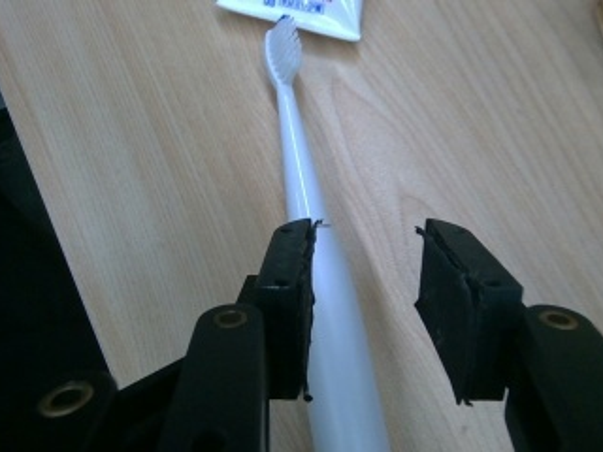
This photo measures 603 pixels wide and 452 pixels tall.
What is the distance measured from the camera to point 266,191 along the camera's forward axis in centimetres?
16.6

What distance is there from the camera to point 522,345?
0.211 feet

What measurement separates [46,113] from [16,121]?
1.3cm

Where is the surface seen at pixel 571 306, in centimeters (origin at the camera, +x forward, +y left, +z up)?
(14.8, -10.3, -3.1)

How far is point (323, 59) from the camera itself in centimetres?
17.2

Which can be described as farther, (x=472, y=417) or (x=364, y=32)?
(x=364, y=32)

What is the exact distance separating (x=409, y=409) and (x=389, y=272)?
0.051m

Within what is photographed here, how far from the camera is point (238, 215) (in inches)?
6.51

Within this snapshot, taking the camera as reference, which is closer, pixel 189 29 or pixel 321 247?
pixel 321 247

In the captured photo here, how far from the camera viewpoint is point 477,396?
0.074 metres

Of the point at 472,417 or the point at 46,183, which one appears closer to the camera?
the point at 472,417

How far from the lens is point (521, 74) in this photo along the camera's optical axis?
0.535ft

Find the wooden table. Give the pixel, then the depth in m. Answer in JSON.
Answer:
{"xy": [517, 149], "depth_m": 0.159}

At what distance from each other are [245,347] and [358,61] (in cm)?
14.2

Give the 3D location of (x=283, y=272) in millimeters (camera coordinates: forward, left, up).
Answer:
(80, 3, -9)

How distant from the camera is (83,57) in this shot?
182 millimetres

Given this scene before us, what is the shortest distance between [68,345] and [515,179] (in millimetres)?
220

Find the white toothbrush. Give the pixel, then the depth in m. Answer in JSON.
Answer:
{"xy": [304, 177], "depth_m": 0.159}

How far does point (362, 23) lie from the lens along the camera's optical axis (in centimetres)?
17.3

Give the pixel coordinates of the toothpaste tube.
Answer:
(298, 16)
